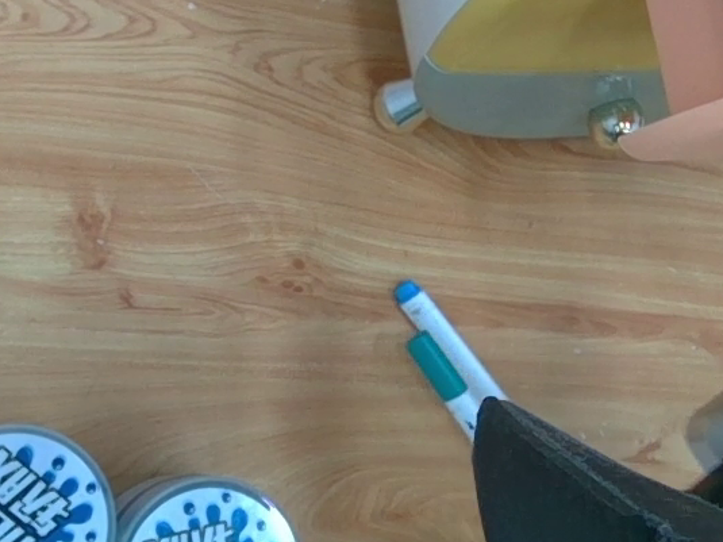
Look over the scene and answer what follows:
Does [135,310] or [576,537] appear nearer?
[576,537]

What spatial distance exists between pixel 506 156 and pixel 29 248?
235mm

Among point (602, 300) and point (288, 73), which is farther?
point (602, 300)

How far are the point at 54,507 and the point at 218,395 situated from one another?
109 millimetres

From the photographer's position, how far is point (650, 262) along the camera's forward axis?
18.52 inches

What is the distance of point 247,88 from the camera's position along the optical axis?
40.1cm

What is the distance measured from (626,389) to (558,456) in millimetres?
347

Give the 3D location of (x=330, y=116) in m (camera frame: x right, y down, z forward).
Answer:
(-0.016, -0.071, 0.414)

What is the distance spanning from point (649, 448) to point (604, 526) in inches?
14.37

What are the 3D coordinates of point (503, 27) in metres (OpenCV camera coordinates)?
(0.046, -0.082, 0.310)

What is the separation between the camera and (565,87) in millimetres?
375

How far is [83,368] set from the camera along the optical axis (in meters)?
0.342

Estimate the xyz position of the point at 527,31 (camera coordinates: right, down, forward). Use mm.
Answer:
(55, -81, 314)

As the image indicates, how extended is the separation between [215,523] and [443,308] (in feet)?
0.563

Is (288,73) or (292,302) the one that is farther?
(288,73)

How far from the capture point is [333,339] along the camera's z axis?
390mm

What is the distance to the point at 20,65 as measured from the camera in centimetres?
36.0

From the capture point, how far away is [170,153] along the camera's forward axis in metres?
0.378

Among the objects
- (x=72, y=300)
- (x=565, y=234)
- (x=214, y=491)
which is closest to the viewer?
(x=214, y=491)

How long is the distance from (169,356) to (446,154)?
0.169m

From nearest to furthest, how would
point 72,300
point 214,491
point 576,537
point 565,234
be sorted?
1. point 576,537
2. point 214,491
3. point 72,300
4. point 565,234

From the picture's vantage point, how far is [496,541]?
13.8 cm

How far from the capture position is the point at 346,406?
1.264 ft
